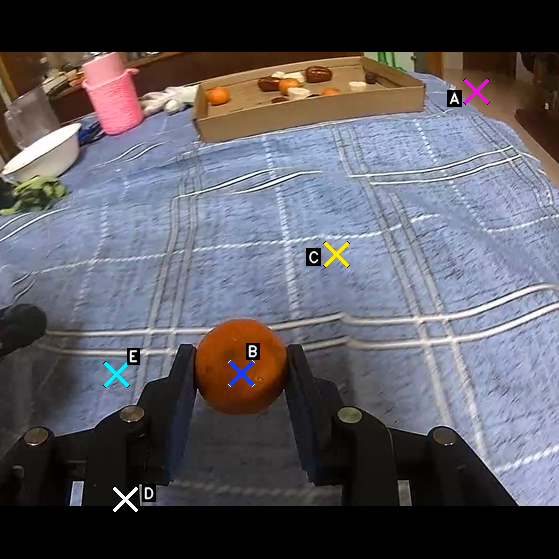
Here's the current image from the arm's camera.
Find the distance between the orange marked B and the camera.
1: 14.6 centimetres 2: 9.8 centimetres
2
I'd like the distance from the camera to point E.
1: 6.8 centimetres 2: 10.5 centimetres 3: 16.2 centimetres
3
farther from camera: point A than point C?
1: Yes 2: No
1
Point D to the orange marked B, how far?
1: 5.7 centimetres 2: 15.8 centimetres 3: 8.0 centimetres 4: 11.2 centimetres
1
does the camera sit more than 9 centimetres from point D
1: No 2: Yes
1
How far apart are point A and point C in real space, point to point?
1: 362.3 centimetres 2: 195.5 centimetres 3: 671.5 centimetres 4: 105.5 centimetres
1
